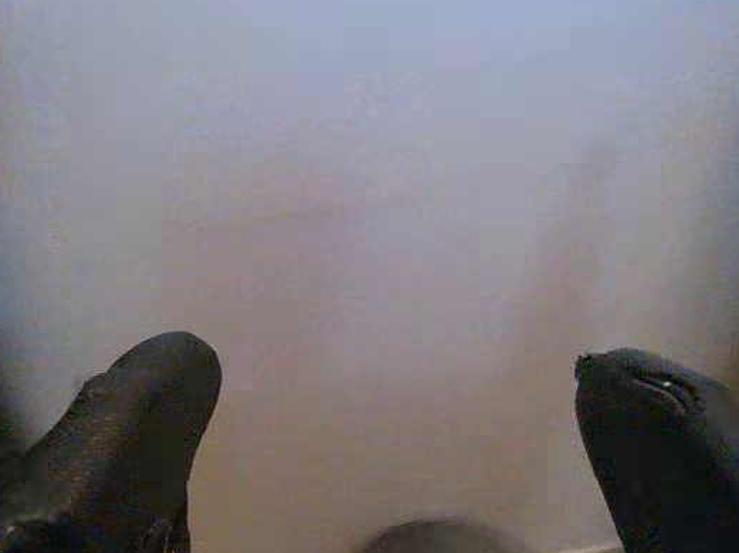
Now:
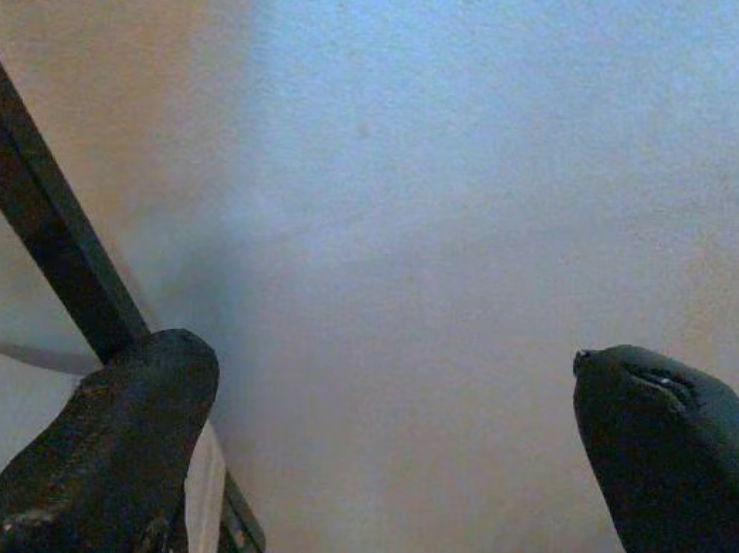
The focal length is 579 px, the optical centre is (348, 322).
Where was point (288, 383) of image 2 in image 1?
[31, 355]
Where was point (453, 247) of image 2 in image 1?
[127, 242]
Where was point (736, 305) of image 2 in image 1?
[355, 286]
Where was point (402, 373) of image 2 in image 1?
[121, 345]
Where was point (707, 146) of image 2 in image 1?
[279, 171]
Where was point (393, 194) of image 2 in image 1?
[70, 204]
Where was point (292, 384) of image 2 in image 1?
[35, 356]
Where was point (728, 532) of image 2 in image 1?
on the gripper
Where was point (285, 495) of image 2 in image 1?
hidden
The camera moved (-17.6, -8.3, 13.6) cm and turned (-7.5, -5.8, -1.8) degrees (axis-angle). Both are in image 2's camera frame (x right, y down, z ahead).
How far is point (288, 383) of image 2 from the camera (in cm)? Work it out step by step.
Same point in image 1: (31, 355)
Lens distortion: small
Corrected for the turn = (31, 355) rotated by (7.5, 5.8, 1.8) degrees = (103, 271)
Disparity in x = 103 − 288 = -185 px
Pixels from centre = 103 − 348 = -245 px
Depth = (focal length × move right − pixels from centre × move ahead) / disparity = (579 × (-17.6) − (-245) × 13.6) / (-185) = (-10190.4 − (-3332)) / (-185) = -6858.4 / (-185) = 37.1 cm
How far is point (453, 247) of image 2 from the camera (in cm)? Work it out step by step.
Same point in image 1: (127, 242)
Lens distortion: small
Corrected for the turn = (127, 242) rotated by (7.5, 5.8, 1.8) degrees = (191, 161)
Disparity in x = 191 − 453 = -262 px
Pixels from centre = 191 − 348 = -157 px
Depth = (focal length × move right − pixels from centre × move ahead) / disparity = (579 × (-17.6) − (-157) × 13.6) / (-262) = (-10190.4 − (-2135.2)) / (-262) = -8055.2 / (-262) = 30.7 cm
